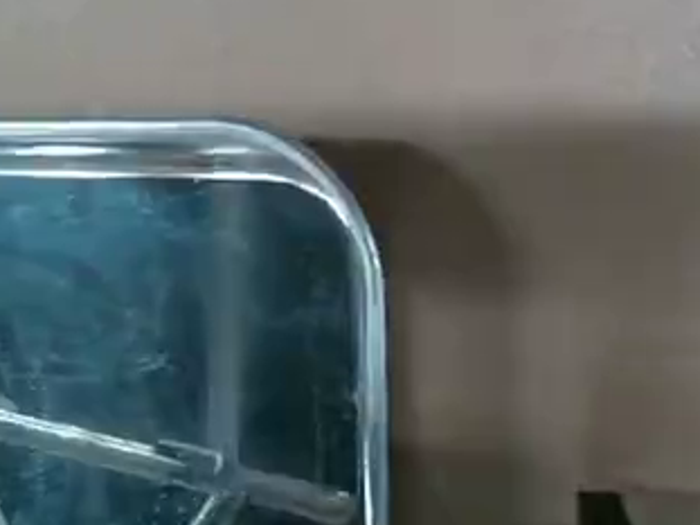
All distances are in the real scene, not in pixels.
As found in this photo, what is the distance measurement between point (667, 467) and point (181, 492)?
91 mm

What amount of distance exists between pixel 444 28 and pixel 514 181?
0.095ft

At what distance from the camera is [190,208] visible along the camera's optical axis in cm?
16.5

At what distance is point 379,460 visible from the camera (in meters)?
0.16

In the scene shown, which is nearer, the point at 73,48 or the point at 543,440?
the point at 543,440

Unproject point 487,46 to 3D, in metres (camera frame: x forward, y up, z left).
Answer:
(0.145, 0.037, -0.023)

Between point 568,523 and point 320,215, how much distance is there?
7.1 cm

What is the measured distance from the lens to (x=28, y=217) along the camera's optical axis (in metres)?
0.18

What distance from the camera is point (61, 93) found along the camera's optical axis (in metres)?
0.18

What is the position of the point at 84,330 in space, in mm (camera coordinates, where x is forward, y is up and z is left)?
(177, -13, 50)

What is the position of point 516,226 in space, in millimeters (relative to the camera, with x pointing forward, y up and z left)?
(149, 6, -29)

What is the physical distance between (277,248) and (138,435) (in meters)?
0.05

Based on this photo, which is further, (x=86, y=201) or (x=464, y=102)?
(x=86, y=201)

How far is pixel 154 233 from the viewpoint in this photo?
16.8cm

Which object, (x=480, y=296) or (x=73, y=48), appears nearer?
(x=480, y=296)

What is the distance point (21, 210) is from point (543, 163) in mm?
101

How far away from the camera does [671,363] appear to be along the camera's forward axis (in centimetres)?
14.3

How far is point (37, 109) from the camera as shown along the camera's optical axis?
0.18m

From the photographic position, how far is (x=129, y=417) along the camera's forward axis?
17.6 centimetres

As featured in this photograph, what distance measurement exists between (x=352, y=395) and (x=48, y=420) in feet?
0.21

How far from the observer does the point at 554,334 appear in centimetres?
15.0
